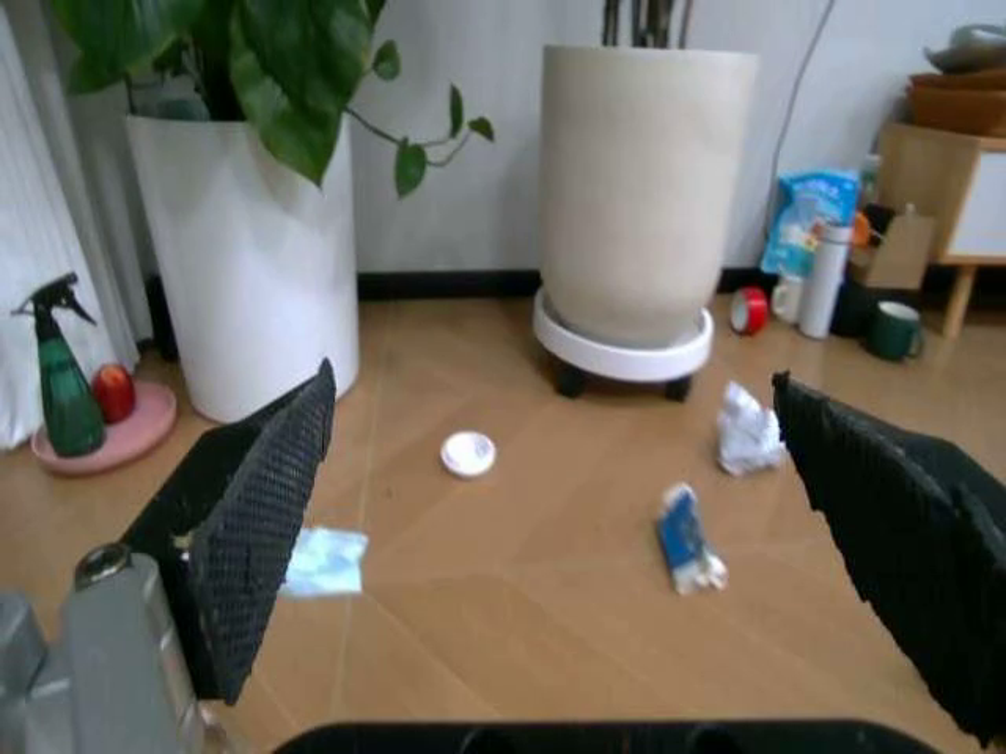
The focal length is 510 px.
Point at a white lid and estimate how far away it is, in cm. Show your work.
Position in the image: (467, 453)
Opposite edges: (439, 454), (495, 454)
Size in pixels = 495 - 439 = 56 px
Physical size ~ 10.2 cm
Depth = focal length * physical size / size in pixels = 510 * 10.2 / 56 = 92.9 cm
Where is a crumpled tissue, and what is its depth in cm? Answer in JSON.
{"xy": [745, 435], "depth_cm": 90.6}
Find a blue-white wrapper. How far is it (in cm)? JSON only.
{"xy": [686, 542], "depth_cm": 74.3}
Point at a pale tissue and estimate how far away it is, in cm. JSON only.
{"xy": [324, 560], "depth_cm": 74.8}
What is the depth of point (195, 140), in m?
0.795
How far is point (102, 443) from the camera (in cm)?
92.0
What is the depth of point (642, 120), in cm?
86.7
